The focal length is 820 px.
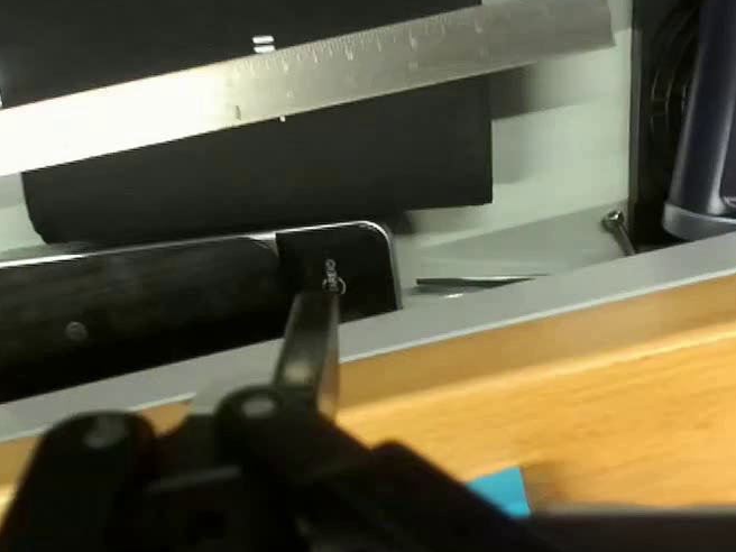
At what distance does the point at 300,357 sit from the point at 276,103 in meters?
0.25

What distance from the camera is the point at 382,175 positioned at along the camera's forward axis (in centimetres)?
39.0

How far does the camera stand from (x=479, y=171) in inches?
15.15

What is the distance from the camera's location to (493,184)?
0.42 meters

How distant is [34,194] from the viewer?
403mm

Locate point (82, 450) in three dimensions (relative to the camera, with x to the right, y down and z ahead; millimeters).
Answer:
(-35, 22, 103)

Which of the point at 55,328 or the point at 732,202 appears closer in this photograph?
the point at 732,202

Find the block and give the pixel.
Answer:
(503, 491)

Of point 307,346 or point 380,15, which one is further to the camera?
point 380,15

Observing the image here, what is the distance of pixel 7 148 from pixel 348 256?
16.1cm

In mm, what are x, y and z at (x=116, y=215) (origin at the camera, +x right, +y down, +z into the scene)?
(-122, -29, 409)

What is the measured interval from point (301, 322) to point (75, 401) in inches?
8.60

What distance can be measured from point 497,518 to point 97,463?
49mm

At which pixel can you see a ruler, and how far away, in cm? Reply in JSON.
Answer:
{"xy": [422, 49], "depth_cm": 35.3}

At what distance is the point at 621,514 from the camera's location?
9.5cm

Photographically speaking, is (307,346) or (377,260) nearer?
(307,346)

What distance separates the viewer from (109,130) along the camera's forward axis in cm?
37.7

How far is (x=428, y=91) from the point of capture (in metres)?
0.37

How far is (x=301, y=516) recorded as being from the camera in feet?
0.32
